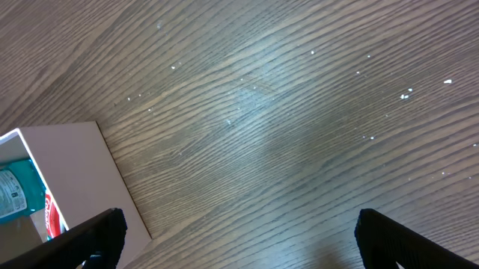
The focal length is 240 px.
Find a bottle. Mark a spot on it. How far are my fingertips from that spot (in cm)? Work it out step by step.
Where the fingertips would meet: at (236, 222), depth ≈ 9.5 cm
Bottle: at (22, 187), depth ≈ 32.6 cm
Ahead = object depth - fingertip depth = 32.6 - 9.5 = 23.1 cm
Right of the fingertips ≈ -29.0 cm
Down from the fingertips ≈ 3.9 cm
Total distance = √(ahead² + right² + down²) = √(23.1² + (-29.0)² + 3.9²) = 37.3 cm
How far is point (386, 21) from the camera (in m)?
0.25
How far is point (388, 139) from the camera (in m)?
0.27
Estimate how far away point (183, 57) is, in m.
0.30
